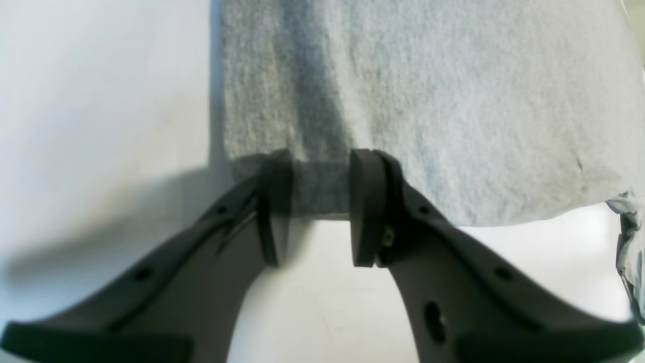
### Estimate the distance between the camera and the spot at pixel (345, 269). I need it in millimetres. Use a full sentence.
The distance from the camera to the spot at pixel (345, 269) comes out to 124 mm.

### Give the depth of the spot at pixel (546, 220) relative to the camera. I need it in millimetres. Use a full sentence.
The spot at pixel (546, 220) sits 193 mm from the camera.

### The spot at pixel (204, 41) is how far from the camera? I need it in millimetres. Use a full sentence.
From the lens, the spot at pixel (204, 41) is about 105 mm away.

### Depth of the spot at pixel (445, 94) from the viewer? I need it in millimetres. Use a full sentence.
As far as I can tell, the spot at pixel (445, 94) is 163 mm from the camera.

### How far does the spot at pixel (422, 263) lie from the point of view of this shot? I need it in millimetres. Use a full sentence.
The camera sees the spot at pixel (422, 263) at a depth of 75 mm.

